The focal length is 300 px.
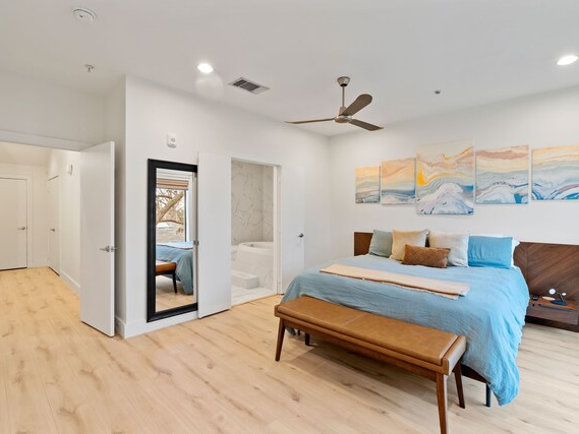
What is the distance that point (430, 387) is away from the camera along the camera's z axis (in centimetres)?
217

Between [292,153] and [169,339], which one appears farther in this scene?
[292,153]

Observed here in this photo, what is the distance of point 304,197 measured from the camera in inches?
196

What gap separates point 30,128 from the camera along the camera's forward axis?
315 centimetres

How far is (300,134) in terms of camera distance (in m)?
4.89

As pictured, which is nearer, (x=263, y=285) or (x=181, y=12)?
(x=181, y=12)

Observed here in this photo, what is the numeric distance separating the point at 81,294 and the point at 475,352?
395cm

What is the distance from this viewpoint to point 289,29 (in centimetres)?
228

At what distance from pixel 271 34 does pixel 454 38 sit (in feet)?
4.77

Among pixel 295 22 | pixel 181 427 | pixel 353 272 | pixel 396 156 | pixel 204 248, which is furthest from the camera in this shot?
pixel 396 156

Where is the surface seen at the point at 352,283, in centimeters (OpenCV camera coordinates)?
(57, 59, 266)

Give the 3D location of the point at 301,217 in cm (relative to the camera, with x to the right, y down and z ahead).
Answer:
(21, 0, 488)

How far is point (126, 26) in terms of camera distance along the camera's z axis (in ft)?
7.53

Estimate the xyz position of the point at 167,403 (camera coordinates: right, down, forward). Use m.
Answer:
(-0.83, 1.27, 2.06)

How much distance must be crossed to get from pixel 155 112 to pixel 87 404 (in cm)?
269

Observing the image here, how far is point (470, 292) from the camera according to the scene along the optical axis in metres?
2.28

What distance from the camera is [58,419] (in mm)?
1904

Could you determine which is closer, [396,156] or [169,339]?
[169,339]

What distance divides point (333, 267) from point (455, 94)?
2475mm

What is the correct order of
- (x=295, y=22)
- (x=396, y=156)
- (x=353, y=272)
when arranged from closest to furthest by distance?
(x=295, y=22) < (x=353, y=272) < (x=396, y=156)

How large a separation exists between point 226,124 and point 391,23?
91.8 inches

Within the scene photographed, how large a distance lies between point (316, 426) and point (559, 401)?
1687mm

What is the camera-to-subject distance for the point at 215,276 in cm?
373
